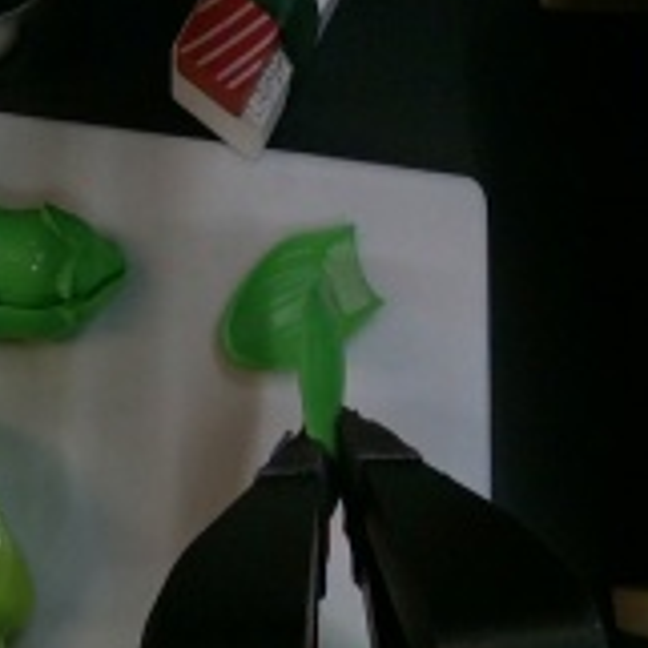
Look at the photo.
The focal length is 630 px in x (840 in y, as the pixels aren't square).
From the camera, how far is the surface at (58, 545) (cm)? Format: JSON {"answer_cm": 19.0}
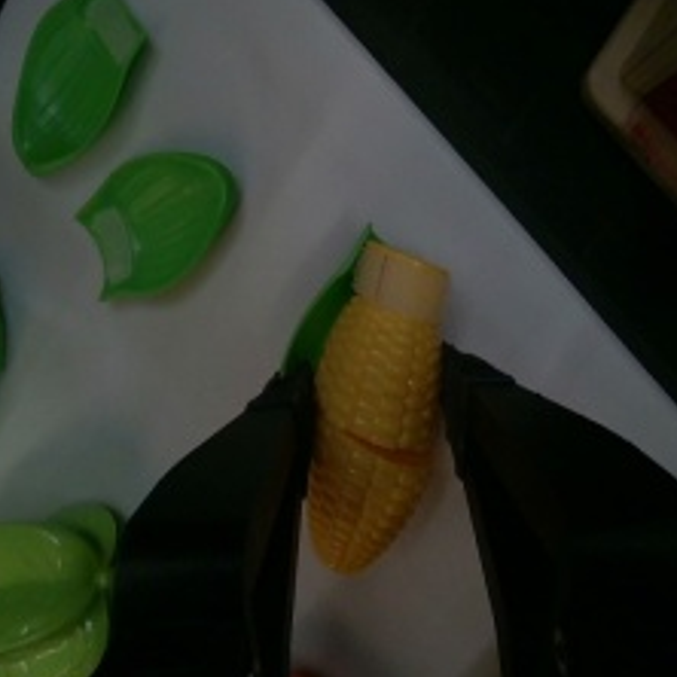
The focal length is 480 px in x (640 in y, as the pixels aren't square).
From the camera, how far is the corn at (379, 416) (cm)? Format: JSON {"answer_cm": 12.8}
